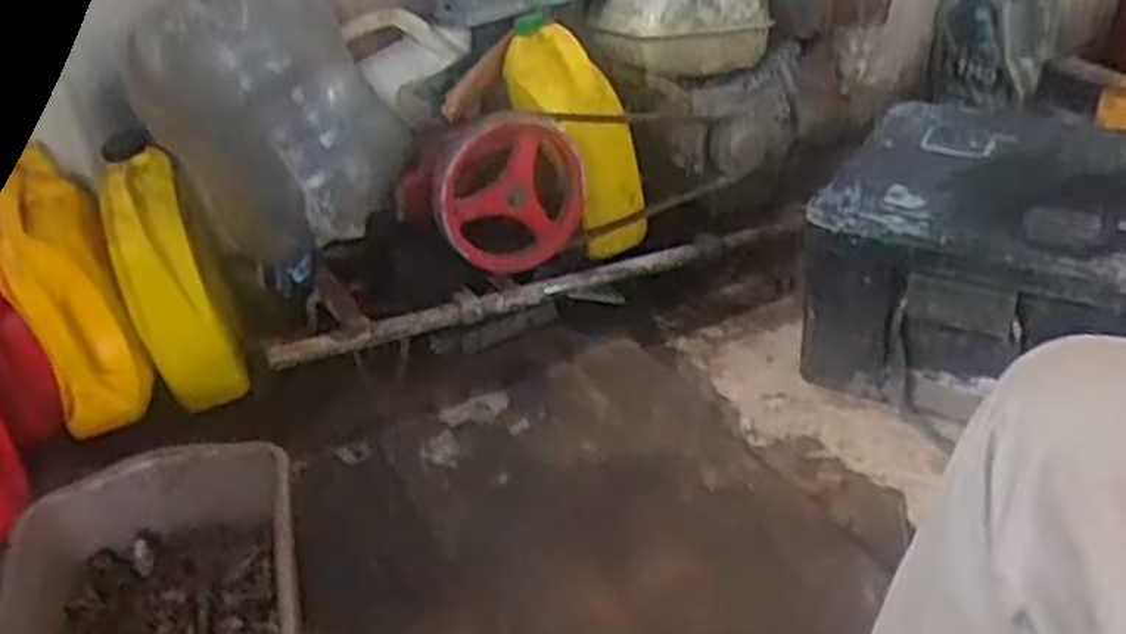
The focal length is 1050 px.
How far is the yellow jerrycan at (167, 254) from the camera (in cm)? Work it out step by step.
Endpoints: (107, 139), (221, 404)
Real size: about 35.8 cm
Apparent size = sqrt((221 - 107)^2 + (404 - 139)^2) = 288 px
Depth = focal length * real size / apparent size = 1050 * 35.8 / 288 = 130.5 cm
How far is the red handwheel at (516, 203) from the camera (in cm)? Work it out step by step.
Endpoints: (506, 112), (506, 274)
Real size: about 19.2 cm
Apparent size = 274 - 112 = 162 px
Depth = focal length * real size / apparent size = 1050 * 19.2 / 162 = 124.4 cm
